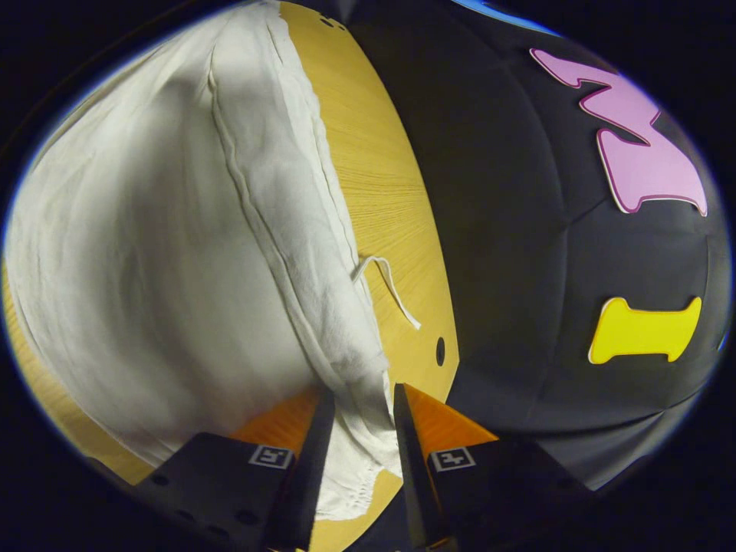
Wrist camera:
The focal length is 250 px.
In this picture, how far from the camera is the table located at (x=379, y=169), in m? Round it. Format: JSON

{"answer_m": 0.27}

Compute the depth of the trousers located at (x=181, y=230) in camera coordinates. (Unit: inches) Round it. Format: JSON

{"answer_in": 3}

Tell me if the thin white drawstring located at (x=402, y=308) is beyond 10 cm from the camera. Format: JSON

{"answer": true}

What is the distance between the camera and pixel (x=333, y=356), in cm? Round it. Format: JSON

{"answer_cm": 13}

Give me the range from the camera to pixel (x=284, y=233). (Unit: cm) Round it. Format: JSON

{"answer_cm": 12}

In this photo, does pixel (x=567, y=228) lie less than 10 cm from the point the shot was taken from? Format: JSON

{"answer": false}

